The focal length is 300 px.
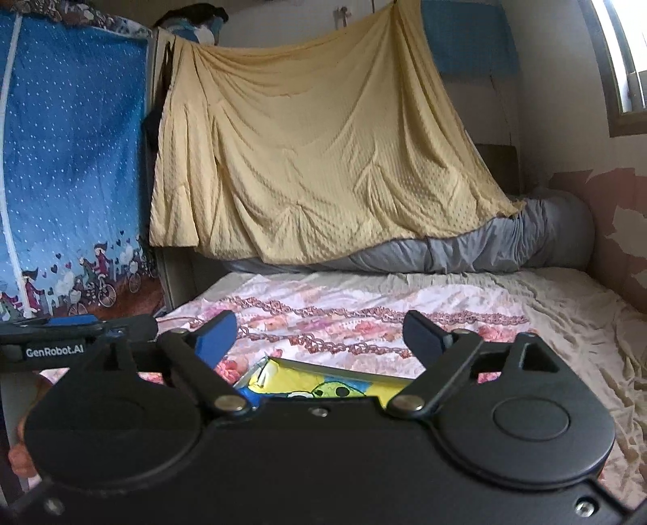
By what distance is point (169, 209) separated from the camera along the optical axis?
111.1 cm

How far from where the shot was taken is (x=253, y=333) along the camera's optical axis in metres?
0.764

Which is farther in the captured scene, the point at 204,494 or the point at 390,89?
the point at 390,89

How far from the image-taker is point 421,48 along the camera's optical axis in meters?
1.231

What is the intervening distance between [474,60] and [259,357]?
179.7cm

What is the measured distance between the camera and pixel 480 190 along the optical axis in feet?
3.289

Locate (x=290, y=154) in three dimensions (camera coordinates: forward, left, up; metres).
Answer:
(1.270, 0.158, 0.501)

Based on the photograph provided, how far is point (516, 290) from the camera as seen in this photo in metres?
0.865

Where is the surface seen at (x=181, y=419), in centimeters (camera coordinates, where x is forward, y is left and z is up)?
(5.2, 3.0, -3.2)

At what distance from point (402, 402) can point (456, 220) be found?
100.8 cm

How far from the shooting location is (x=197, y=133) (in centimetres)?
118.1

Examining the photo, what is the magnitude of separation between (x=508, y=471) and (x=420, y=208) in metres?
1.063

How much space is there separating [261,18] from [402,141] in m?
1.411

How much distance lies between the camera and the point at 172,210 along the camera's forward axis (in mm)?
1110

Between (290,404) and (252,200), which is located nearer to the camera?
(290,404)

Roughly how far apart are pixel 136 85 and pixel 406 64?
1354 mm

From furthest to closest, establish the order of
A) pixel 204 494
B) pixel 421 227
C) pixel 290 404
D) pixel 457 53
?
1. pixel 457 53
2. pixel 421 227
3. pixel 290 404
4. pixel 204 494

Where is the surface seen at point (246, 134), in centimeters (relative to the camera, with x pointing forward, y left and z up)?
(127.4, 36.7, 61.3)

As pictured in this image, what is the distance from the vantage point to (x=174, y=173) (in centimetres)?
110.0

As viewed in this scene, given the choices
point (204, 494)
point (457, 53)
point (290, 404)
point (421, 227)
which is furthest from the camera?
point (457, 53)

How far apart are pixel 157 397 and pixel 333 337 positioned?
0.694 m

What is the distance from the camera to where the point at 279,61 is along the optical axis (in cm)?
129.0

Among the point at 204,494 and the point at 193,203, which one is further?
the point at 193,203
